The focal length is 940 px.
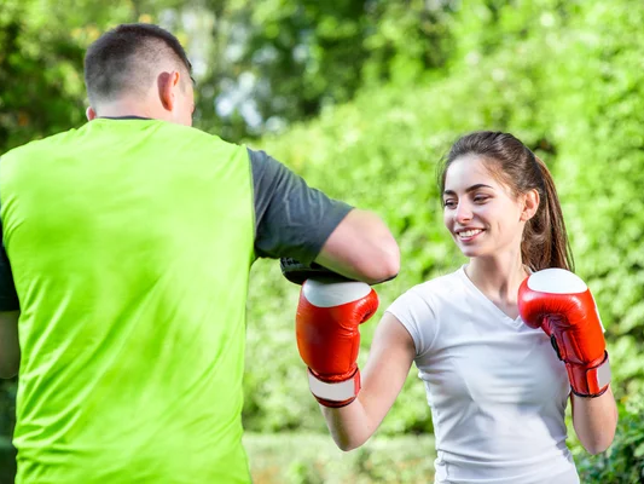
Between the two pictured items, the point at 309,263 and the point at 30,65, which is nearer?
the point at 309,263

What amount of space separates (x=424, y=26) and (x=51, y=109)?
11.8m

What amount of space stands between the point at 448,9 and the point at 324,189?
10468 mm

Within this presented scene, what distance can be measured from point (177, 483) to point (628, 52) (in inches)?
184

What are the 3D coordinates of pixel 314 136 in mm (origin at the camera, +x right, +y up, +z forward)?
(-89, 1295, 11500)

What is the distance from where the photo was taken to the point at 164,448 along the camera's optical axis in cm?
185

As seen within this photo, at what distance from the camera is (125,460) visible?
1.83 m

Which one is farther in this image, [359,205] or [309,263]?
[359,205]

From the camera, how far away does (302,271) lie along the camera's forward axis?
2150mm

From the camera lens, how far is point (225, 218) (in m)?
1.92

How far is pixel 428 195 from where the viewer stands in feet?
23.4

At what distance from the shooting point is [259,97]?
22223mm

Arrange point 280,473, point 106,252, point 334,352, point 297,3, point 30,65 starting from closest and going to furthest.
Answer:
point 106,252 < point 334,352 < point 30,65 < point 280,473 < point 297,3

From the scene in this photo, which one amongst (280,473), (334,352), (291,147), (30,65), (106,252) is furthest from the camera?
(291,147)

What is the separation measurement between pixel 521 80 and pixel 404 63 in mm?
10108

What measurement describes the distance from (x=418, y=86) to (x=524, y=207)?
13842 millimetres

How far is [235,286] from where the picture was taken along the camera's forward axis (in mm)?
1952

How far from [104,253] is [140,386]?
27 cm

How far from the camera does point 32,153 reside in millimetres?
1909

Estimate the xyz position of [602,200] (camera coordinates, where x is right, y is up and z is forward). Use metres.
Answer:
(1.72, 0.26, 5.76)

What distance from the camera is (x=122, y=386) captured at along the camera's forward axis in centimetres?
186

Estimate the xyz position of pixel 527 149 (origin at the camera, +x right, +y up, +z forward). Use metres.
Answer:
(0.64, 0.29, 2.93)
